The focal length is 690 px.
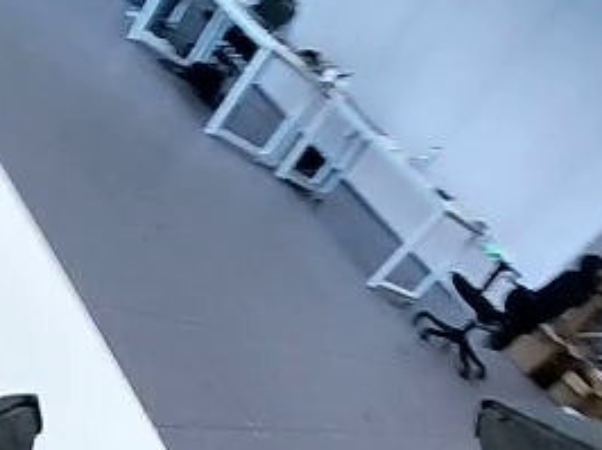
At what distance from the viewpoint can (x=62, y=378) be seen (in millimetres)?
497

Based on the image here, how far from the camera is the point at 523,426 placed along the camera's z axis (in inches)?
3.32

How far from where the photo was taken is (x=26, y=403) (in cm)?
9.7

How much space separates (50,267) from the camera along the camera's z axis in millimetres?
617

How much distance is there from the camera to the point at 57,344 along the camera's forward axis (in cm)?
52.9
